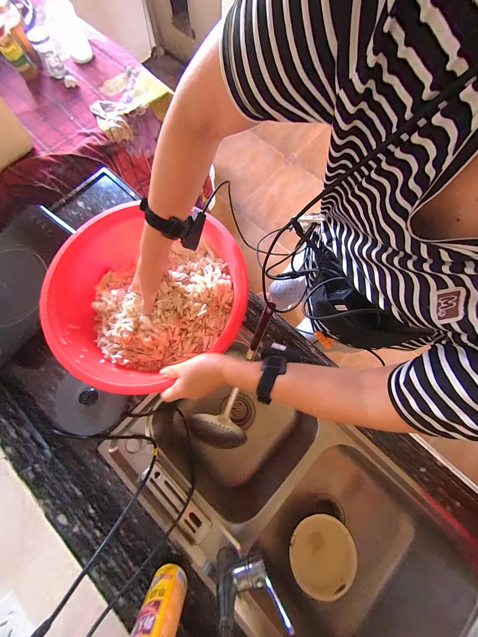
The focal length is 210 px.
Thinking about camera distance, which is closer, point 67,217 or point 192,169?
point 192,169

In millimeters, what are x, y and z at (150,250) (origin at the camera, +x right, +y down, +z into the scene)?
(-153, -118, 372)

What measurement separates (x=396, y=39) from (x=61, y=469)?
0.739 meters

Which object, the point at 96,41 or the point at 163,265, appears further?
the point at 96,41

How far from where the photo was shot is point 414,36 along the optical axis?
0.432 ft

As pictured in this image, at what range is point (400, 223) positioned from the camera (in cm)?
22.5

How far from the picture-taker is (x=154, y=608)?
12.69 inches

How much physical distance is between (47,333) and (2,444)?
23.7 centimetres

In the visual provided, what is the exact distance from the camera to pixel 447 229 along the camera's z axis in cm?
18.6

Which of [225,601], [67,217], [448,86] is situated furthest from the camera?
[67,217]

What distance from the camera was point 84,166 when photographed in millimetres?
701

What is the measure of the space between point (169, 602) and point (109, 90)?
135.1 cm

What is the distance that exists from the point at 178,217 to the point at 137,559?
620 millimetres

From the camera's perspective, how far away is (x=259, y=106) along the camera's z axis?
0.217 m

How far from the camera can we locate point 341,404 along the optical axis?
27.7cm

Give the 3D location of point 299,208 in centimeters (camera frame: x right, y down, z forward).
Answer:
(40.9, -74.3, 144.7)

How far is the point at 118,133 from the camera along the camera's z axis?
703mm

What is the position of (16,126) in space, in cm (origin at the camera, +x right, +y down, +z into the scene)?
(-67.3, -58.3, 65.1)

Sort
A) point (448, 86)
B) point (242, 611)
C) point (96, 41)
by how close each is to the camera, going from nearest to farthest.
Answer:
1. point (448, 86)
2. point (242, 611)
3. point (96, 41)

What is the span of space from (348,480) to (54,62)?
1.700 metres

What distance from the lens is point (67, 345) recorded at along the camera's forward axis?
40.3 cm

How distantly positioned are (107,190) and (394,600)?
4.250 ft

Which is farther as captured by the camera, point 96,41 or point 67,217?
point 96,41
